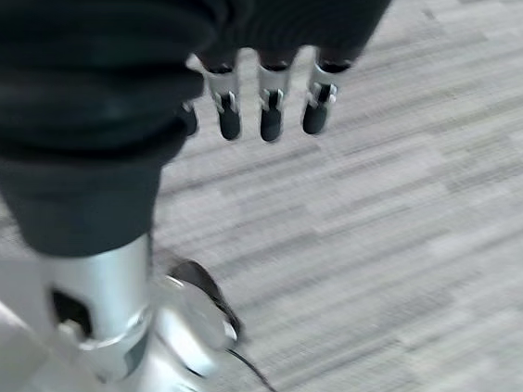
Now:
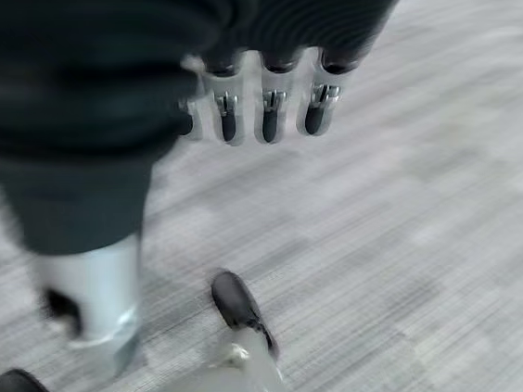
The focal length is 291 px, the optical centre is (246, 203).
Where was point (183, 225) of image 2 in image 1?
[194, 201]
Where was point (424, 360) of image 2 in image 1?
[417, 371]
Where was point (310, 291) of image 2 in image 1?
[310, 283]
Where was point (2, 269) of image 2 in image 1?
hidden
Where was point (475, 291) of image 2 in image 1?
[487, 310]
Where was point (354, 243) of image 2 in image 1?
[364, 242]
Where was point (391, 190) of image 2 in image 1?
[413, 194]
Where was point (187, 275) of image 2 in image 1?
[192, 250]
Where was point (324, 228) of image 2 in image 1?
[334, 223]
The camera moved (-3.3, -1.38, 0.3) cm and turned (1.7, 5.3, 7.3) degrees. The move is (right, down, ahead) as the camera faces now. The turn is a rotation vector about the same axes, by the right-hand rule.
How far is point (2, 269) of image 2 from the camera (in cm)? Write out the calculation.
Match in image 1: hidden, so can't triangulate
Estimated depth: about 53.5 cm
